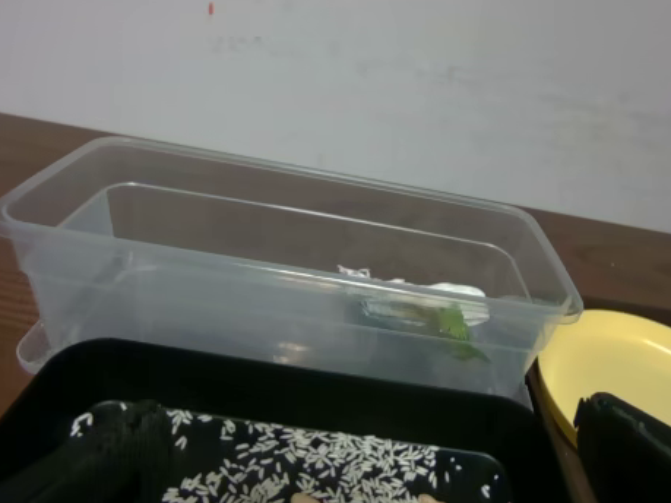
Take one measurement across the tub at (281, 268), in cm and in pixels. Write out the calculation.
Actual span ≈ 29.7 cm
Edge pixels: (14, 250), (572, 283)
Apparent span = √((572 − 14)² + (283 − 250)²) = 559 px
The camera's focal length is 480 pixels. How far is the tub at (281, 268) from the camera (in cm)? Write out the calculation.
Distance from the camera = focal length × actual span / apparent span = 480 × 29.7 / 559 = 25.5 cm
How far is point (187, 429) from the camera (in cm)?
26.2
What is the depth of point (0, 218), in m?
0.227
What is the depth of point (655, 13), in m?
0.499
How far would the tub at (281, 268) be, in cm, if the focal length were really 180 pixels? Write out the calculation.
Distance from the camera = focal length × actual span / apparent span = 180 × 29.7 / 559 = 9.6 cm
